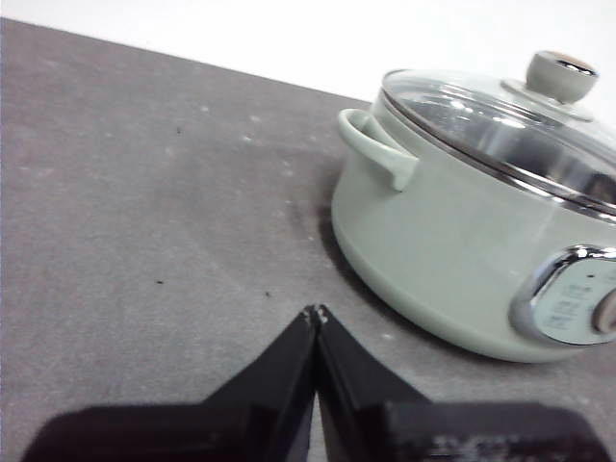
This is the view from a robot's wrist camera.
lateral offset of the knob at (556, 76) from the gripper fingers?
Right by 16.2 centimetres

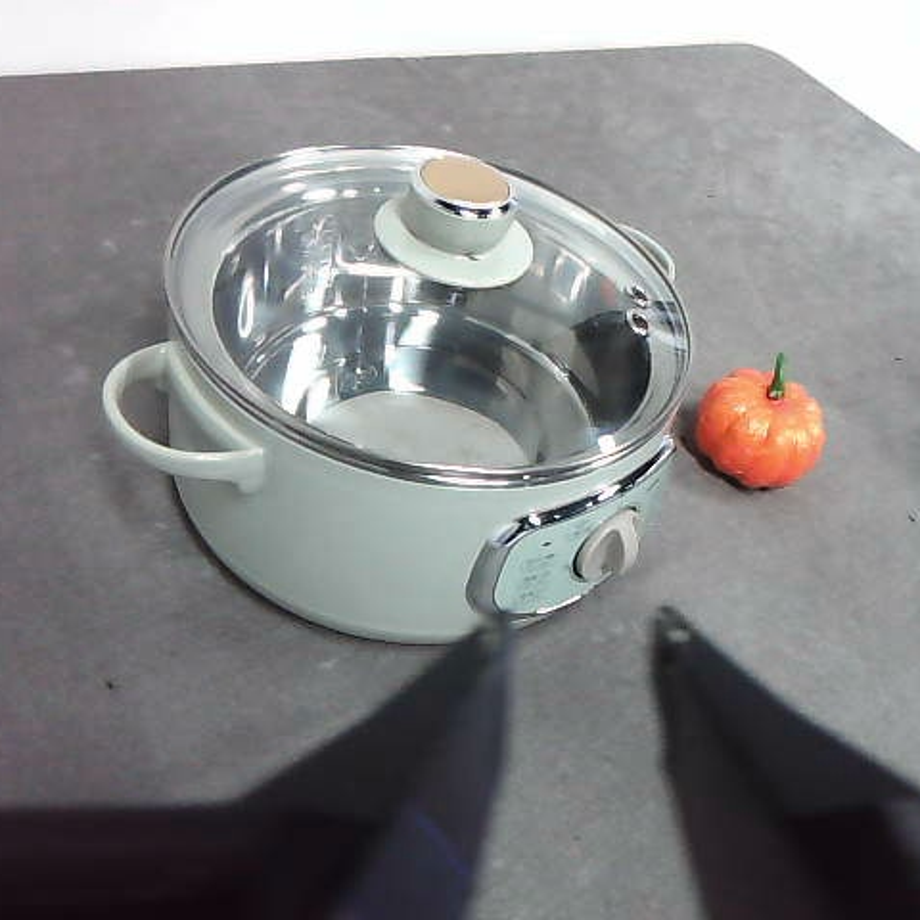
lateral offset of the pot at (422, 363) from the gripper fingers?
Left by 9.9 centimetres

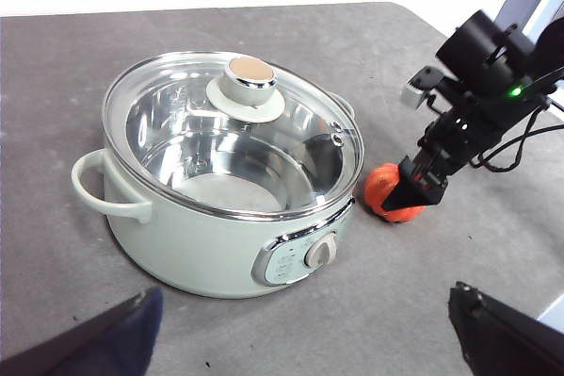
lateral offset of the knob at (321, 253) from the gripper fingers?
Right by 1.3 centimetres

